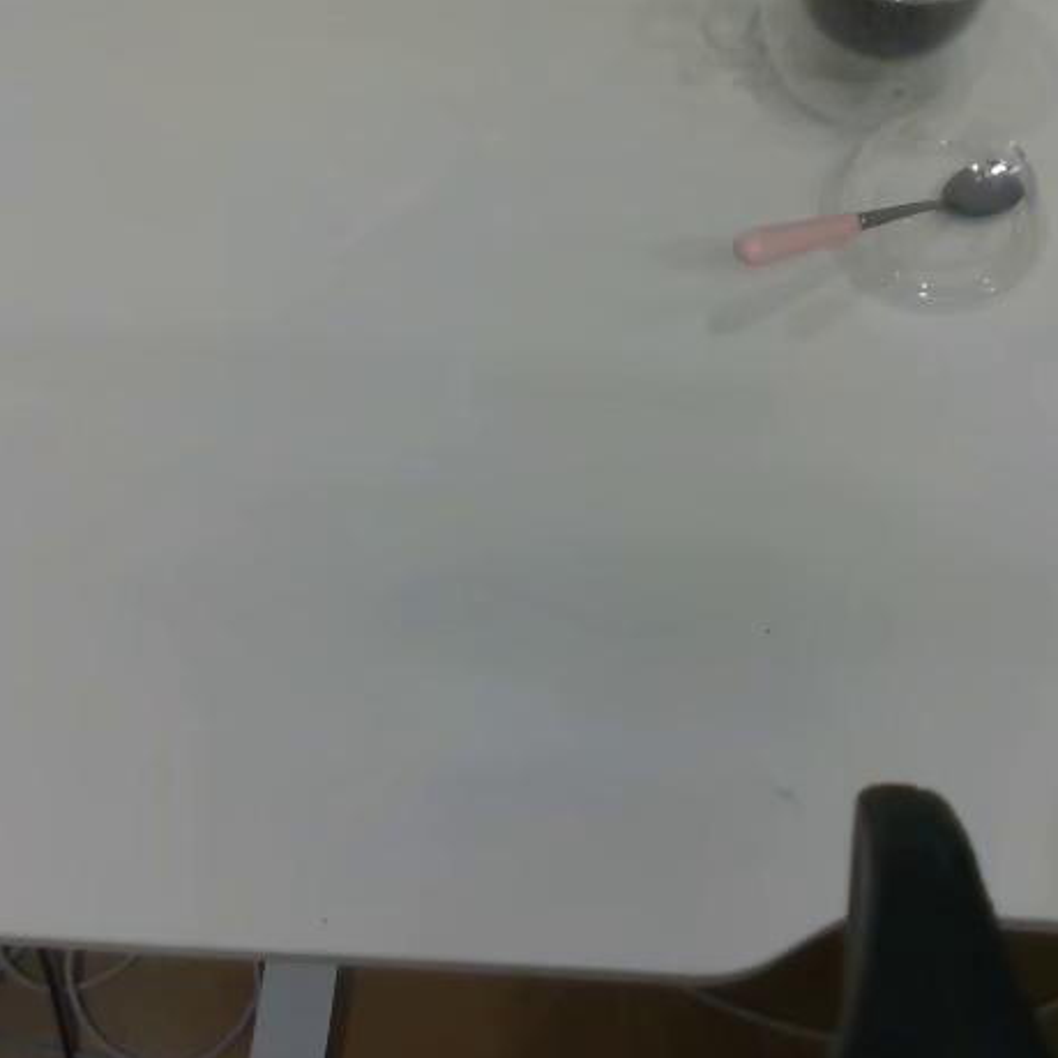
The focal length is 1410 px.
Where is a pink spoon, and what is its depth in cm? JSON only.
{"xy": [830, 231], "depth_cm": 55.3}
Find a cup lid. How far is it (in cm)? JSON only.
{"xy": [943, 224], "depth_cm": 56.3}
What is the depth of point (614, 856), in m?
0.459
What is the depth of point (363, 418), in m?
0.520
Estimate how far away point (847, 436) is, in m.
0.525
